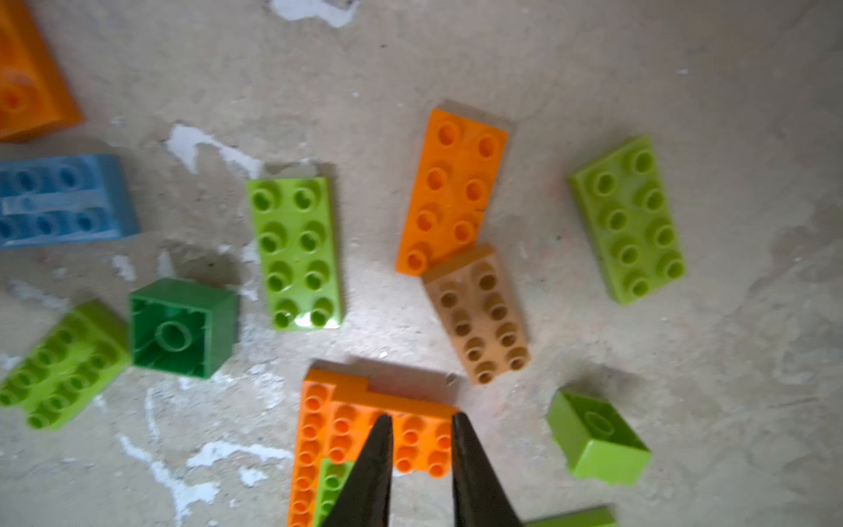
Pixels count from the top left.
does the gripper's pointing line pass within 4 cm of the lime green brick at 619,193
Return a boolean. false
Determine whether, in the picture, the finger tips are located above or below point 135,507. above
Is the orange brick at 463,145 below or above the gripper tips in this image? above
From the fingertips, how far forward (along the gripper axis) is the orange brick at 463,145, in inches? 2.4
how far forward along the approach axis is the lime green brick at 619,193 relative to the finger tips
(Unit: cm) 6.0
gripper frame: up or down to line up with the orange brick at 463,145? up
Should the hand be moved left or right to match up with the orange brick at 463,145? right
